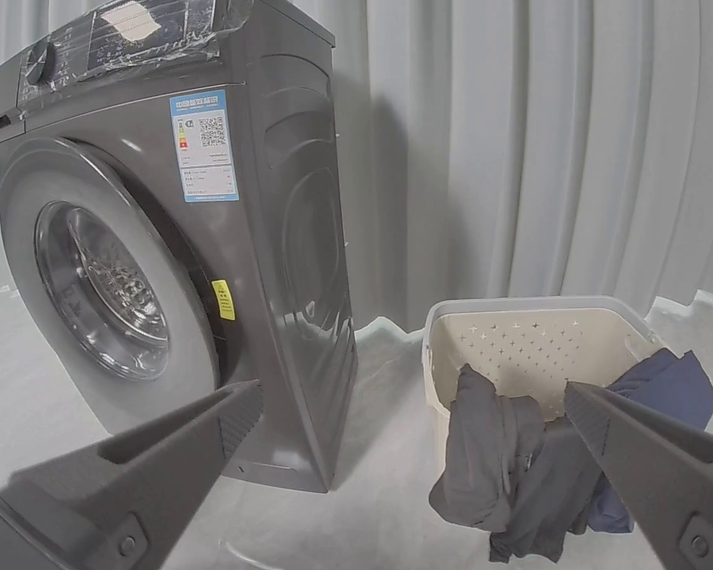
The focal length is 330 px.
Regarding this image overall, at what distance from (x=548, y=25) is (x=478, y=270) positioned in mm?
693

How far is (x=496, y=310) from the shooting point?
56.2cm

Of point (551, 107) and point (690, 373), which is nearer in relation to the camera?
point (690, 373)

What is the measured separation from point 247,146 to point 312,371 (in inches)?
14.16

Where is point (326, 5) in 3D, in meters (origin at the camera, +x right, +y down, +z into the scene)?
(-0.092, -0.628, 0.583)

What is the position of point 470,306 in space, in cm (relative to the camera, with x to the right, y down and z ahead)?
(20.1, 4.3, 56.8)

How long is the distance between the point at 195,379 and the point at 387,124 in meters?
0.682

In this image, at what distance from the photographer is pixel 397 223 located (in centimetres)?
85.5

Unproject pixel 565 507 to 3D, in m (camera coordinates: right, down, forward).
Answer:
(0.286, 0.345, 0.384)

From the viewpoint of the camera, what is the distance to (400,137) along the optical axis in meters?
0.733

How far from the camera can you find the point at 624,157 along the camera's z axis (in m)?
0.649

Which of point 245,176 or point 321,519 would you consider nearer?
point 245,176

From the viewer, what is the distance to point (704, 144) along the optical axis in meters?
0.604

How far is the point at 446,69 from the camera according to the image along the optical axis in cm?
67.7

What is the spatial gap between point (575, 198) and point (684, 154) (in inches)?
14.70

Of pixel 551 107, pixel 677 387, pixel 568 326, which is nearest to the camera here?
pixel 677 387

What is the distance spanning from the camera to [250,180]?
12.54 inches

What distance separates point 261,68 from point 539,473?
0.590m

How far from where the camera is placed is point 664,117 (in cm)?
58.9

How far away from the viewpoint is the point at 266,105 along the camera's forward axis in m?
0.330

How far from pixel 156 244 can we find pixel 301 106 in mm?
278

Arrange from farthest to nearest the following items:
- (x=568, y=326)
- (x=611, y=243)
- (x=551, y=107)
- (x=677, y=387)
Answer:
(x=611, y=243) → (x=551, y=107) → (x=568, y=326) → (x=677, y=387)

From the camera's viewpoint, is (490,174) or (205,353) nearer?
(205,353)
